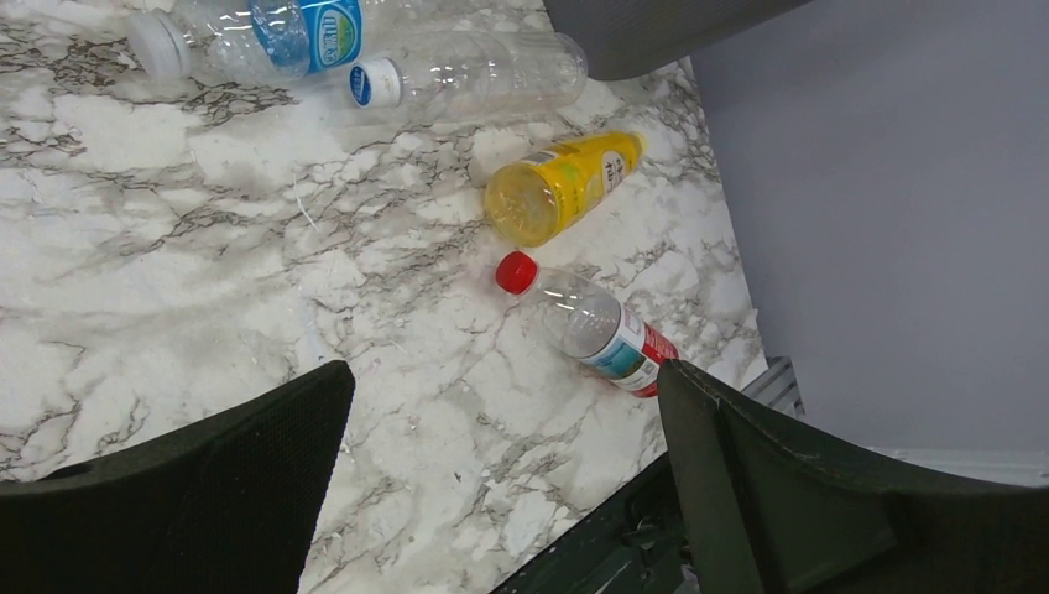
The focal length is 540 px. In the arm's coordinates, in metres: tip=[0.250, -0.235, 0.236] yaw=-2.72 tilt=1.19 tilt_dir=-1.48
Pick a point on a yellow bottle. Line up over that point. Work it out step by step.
Yellow bottle: pixel (544, 191)
Where the gripper would land: (266, 391)
Error right in the image ≈ 0.163 m
Error up in the image ≈ 0.151 m
Image right, in the arm's axes = (cos(yaw), sin(yaw)) = (cos(-2.72), sin(-2.72)) = (-0.912, -0.409)
Image up, in the arm's axes = (-sin(yaw), cos(yaw)) = (0.409, -0.912)
Move = error right * image right + error up * image up = 0.163 * (-0.912, -0.409) + 0.151 * (0.409, -0.912) = (-0.087, -0.204) m
New position = tip + move = (0.250, -0.235) + (-0.087, -0.204) = (0.163, -0.439) m
Length of the move = sqrt((-0.087)^2 + (-0.204)^2) = 0.222 m
Lined up already (within 0.02 m)? 0.222 >= 0.02, so no
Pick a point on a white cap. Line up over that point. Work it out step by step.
White cap: pixel (155, 36)
Where the gripper would land: (266, 391)
Error right in the image ≈ -0.082 m
Error up in the image ≈ 0.172 m
Image right, in the arm's axes = (cos(yaw), sin(yaw)) = (cos(-2.72), sin(-2.72)) = (-0.912, -0.409)
Image up, in the arm's axes = (-sin(yaw), cos(yaw)) = (0.409, -0.912)
Move = error right * image right + error up * image up = -0.082 * (-0.912, -0.409) + 0.172 * (0.409, -0.912) = (0.145, -0.123) m
New position = tip + move = (0.250, -0.235) + (0.145, -0.123) = (0.395, -0.358) m
Length of the move = sqrt(0.145^2 + (-0.123)^2) = 0.190 m
Lined up already (within 0.02 m)? 0.190 >= 0.02, so no
